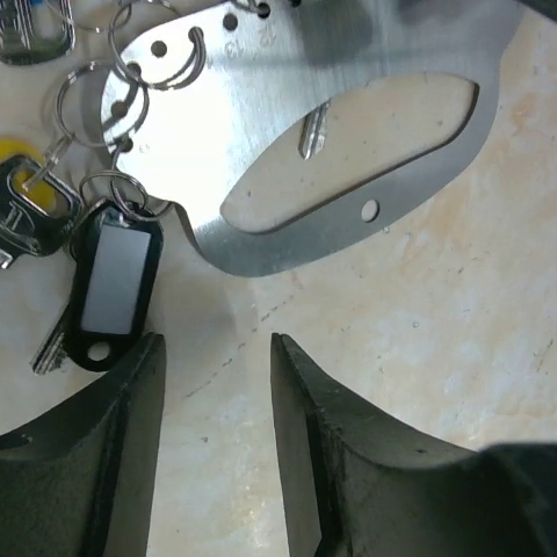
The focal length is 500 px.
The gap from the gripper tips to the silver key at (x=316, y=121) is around 0.074m.
